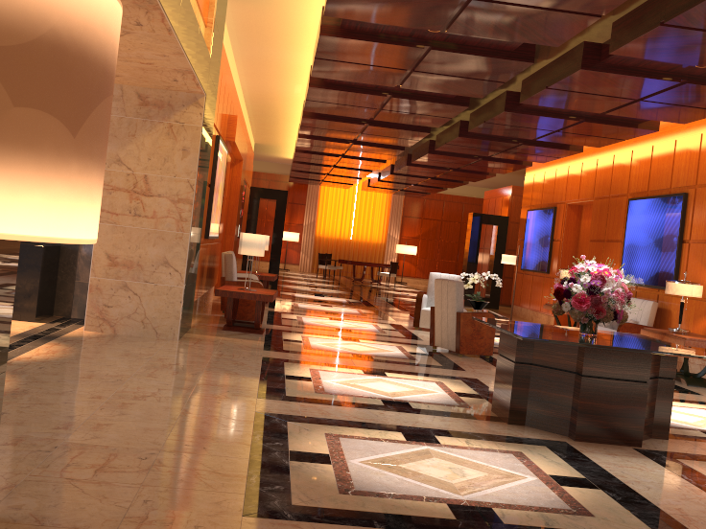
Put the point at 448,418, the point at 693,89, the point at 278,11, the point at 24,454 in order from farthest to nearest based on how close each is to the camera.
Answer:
the point at 278,11 > the point at 693,89 > the point at 448,418 > the point at 24,454

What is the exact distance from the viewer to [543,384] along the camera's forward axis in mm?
6664

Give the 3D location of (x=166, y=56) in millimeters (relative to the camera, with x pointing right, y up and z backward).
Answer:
(-1640, 1834, -7415)

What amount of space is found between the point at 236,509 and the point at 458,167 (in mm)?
15818

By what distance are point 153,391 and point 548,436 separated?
9.80ft

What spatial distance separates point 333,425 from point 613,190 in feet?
35.6

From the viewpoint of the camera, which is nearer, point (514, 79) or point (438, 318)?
point (438, 318)

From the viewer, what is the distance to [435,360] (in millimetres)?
10246

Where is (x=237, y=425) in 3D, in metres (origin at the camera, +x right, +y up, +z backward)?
(-0.76, -1.06, -5.59)

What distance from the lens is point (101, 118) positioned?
2.11ft

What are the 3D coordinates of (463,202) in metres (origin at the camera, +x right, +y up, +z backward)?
(4.47, 2.50, -34.31)

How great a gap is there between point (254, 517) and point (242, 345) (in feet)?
19.2

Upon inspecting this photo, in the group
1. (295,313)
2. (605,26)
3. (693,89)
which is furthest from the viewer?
(295,313)

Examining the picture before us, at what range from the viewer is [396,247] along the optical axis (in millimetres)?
33294

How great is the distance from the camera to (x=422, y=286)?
109 ft

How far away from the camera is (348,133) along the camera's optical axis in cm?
1543

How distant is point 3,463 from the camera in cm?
419

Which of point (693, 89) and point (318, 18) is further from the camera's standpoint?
point (318, 18)

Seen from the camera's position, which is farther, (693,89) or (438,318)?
(438,318)

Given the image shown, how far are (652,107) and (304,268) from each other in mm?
24310

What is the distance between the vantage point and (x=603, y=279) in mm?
6816

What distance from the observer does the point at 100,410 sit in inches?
219

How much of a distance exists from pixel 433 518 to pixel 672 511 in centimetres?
153
